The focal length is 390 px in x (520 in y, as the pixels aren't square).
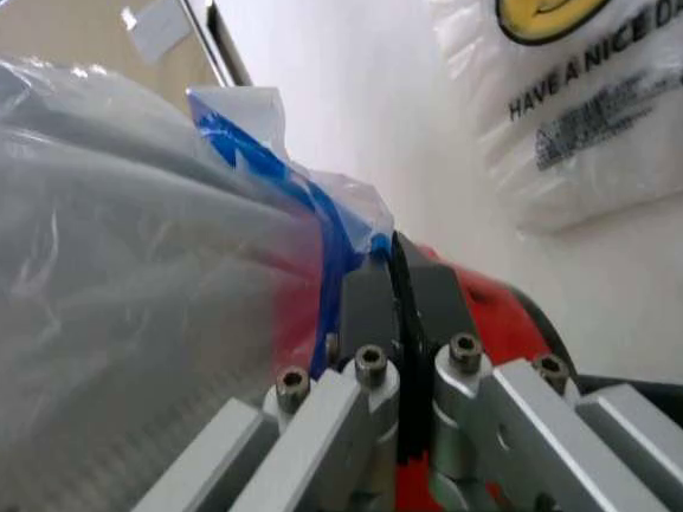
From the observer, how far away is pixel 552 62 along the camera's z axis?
1.184ft

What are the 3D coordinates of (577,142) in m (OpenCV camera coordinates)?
(0.239, -0.086, 0.380)

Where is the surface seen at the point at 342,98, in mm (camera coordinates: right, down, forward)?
(3, -220, 715)

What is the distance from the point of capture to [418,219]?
67.9 cm

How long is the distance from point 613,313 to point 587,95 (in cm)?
20.7

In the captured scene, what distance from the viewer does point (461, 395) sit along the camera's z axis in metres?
0.087

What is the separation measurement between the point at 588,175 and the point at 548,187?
4.3 cm

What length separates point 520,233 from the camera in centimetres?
50.6

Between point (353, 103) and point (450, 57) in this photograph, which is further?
point (353, 103)

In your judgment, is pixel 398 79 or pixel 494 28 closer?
pixel 494 28

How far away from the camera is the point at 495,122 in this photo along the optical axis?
0.437m

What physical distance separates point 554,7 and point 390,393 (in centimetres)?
36.7

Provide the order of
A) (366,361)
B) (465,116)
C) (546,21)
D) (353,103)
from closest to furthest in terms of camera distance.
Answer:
(366,361) → (546,21) → (465,116) → (353,103)

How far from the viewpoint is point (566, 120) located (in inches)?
14.87

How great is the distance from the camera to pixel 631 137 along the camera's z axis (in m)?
0.339

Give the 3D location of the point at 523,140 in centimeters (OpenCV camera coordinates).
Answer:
(20.3, -9.7, 42.0)

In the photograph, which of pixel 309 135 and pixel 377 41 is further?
pixel 309 135

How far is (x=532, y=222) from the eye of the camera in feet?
1.515

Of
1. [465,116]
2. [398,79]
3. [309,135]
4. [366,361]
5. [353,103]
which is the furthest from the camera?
[309,135]

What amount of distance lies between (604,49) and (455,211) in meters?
0.283

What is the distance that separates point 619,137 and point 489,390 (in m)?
0.365

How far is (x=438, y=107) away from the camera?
1.745 feet

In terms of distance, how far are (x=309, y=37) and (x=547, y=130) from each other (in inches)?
18.62
